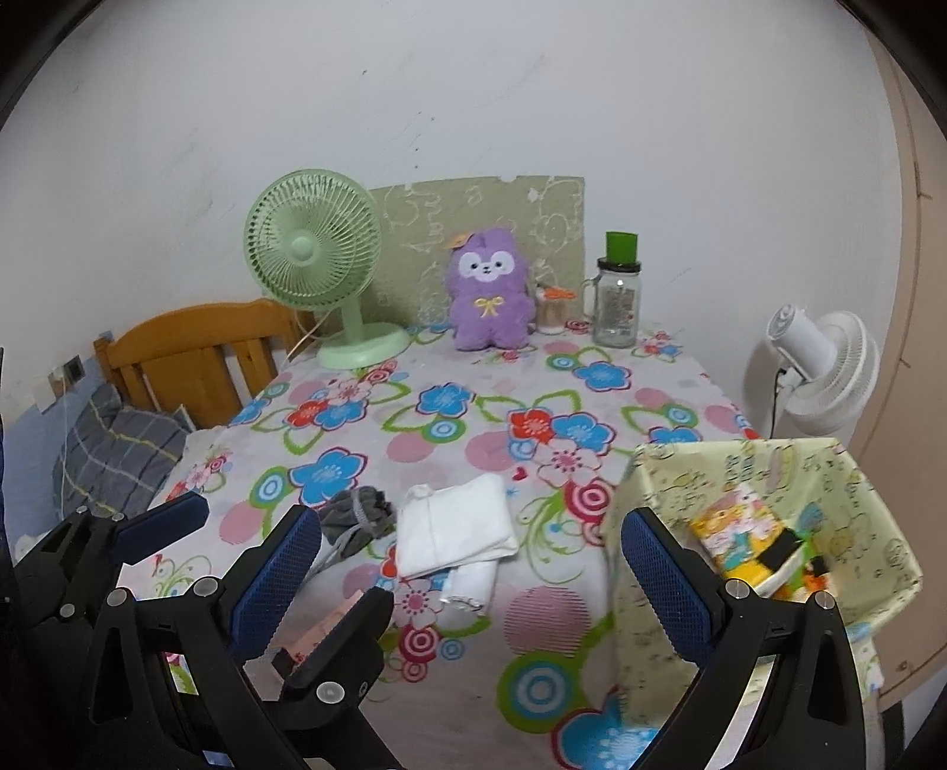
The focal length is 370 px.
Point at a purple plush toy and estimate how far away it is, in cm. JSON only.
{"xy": [488, 273], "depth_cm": 55.6}
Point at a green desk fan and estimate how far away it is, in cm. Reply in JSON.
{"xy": [313, 228], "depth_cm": 41.3}
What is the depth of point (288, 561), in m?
0.086
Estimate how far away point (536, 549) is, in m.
0.261
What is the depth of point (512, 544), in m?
0.227
